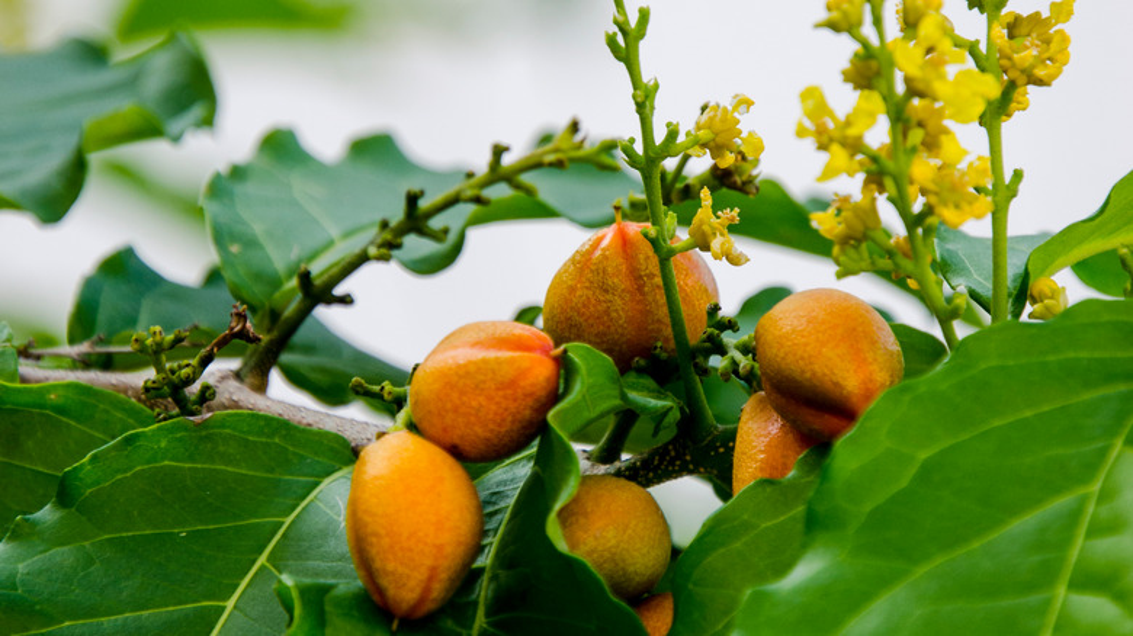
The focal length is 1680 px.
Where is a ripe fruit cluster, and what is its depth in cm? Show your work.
Pixel: (812, 379)
Opposite edges: (734, 491), (865, 304)
Size in pixels = sqrt((865 - 734)^2 + (491 - 304)^2) = 228 px
Physical size ≈ 2.9 cm
Distance from the camera = focal length * physical size / size in pixels = 1680 * 2.9 / 228 = 21.4 cm
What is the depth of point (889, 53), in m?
0.199
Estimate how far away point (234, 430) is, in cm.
24.1
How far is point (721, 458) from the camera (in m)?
0.243
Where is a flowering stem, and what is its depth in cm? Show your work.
Pixel: (997, 174)
Opposite edges: (991, 3), (1002, 320)
Size in pixels = sqrt((1002 - 991)^2 + (320 - 3)^2) = 317 px
Physical size ≈ 4.1 cm
Distance from the camera = focal length * physical size / size in pixels = 1680 * 4.1 / 317 = 21.7 cm
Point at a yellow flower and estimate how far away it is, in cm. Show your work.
Pixel: (838, 129)
Opposite edges: (821, 89), (840, 173)
Size in pixels = sqrt((840 - 821)^2 + (173 - 89)^2) = 86 px
Physical size ≈ 1.0 cm
Distance from the camera = focal length * physical size / size in pixels = 1680 * 1.0 / 86 = 19.5 cm
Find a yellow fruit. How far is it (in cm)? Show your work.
Pixel: (411, 523)
Opposite edges: (404, 431), (419, 617)
Size in pixels = sqrt((419 - 404)^2 + (617 - 431)^2) = 187 px
Physical size ≈ 2.4 cm
Distance from the camera = focal length * physical size / size in pixels = 1680 * 2.4 / 187 = 21.6 cm
